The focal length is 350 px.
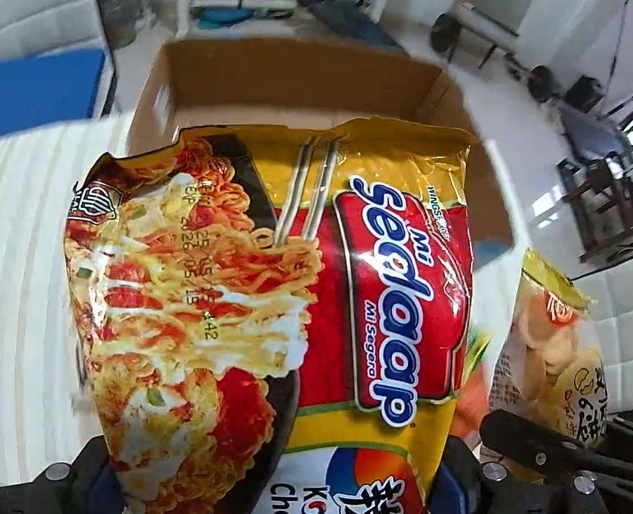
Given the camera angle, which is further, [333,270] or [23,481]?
[23,481]

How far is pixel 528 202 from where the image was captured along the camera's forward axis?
305mm

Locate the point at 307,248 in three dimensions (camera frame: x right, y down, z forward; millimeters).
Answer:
(-2, -2, 82)

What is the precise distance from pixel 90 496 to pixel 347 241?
0.09 metres

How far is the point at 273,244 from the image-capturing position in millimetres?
82

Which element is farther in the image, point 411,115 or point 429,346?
point 411,115

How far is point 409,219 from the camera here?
8.9 cm

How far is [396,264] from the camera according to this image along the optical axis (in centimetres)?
8.4

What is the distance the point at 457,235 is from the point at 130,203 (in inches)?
3.49

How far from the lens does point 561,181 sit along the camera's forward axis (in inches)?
13.42

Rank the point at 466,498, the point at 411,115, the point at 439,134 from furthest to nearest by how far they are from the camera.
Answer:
the point at 411,115
the point at 439,134
the point at 466,498

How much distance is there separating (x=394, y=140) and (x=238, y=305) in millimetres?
64

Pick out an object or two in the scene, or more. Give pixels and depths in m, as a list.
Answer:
- noodle packet (271, 327): 0.077 m

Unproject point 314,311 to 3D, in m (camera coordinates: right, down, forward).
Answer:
(0.000, 0.012, 0.079)

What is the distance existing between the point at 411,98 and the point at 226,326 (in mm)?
297

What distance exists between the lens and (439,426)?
8.2 centimetres

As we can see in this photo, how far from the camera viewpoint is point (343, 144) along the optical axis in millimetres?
94

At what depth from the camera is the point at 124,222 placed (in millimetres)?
78
